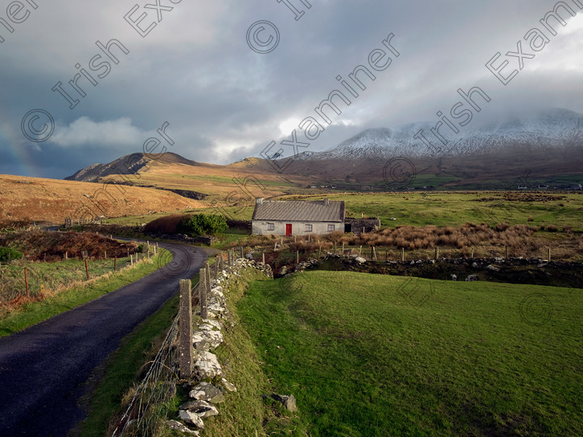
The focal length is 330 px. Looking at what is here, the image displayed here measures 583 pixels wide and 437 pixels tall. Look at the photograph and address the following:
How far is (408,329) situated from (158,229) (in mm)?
49674

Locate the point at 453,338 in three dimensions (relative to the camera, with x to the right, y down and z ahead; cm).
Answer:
(590, 437, 1179)

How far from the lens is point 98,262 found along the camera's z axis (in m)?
31.0

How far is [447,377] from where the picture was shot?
931cm

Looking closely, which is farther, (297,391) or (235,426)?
(297,391)

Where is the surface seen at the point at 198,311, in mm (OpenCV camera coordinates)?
(-3422, 3423, 12039)

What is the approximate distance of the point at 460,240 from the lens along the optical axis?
37.2m

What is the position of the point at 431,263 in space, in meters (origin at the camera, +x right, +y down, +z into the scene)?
(11.39, 3.72, 26.44)

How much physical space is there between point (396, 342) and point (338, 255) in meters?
19.0

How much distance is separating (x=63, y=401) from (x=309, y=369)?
6.83m

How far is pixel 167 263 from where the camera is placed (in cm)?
3248

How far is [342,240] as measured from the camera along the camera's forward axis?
43.2 metres

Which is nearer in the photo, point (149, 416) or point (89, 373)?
point (149, 416)

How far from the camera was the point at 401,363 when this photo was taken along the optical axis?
33.4 ft

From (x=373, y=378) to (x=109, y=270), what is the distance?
23.5 meters

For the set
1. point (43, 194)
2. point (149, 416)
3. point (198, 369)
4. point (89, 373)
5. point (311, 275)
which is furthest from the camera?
point (43, 194)

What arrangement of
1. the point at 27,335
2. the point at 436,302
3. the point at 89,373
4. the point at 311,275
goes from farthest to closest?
1. the point at 311,275
2. the point at 436,302
3. the point at 27,335
4. the point at 89,373

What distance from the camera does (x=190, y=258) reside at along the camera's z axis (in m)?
35.8

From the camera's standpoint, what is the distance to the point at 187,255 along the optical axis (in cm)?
3747

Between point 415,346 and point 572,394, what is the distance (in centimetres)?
412

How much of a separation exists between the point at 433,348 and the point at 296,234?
144 feet

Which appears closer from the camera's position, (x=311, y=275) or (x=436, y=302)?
(x=436, y=302)

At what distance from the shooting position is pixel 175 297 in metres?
19.1
